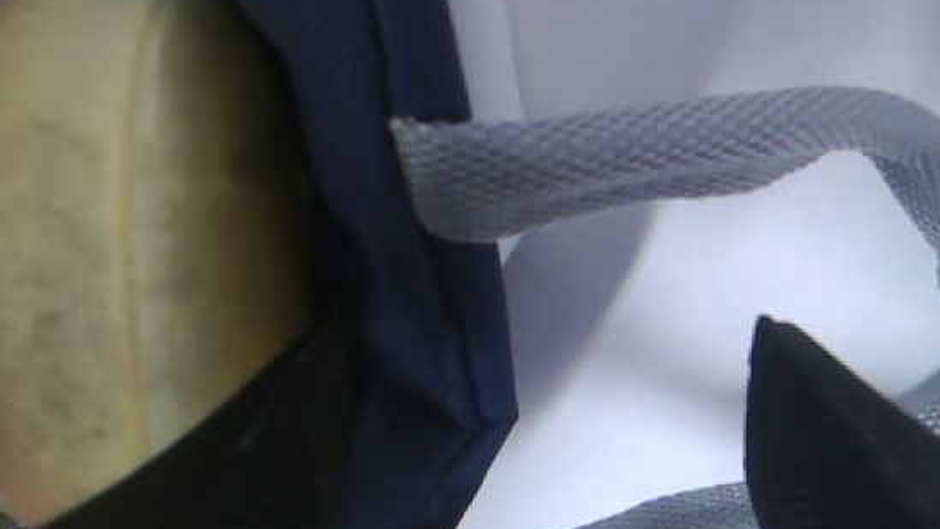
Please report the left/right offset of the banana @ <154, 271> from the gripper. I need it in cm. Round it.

left 6 centimeters

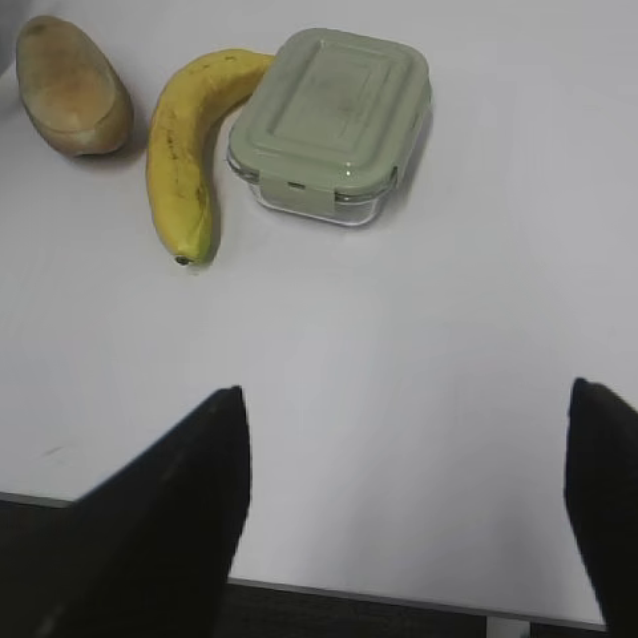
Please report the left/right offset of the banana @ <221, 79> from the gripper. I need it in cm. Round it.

left 12 centimeters

